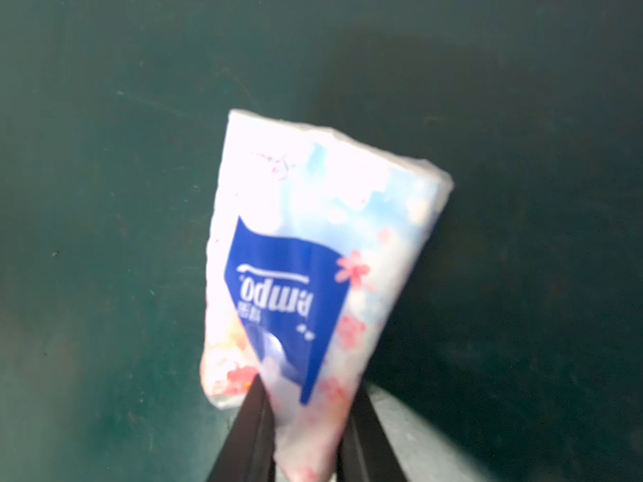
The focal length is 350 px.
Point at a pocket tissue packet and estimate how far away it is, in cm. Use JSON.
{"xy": [327, 208], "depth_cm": 7.6}
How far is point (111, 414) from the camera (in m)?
0.170
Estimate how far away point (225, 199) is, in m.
0.089
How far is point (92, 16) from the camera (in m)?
0.186
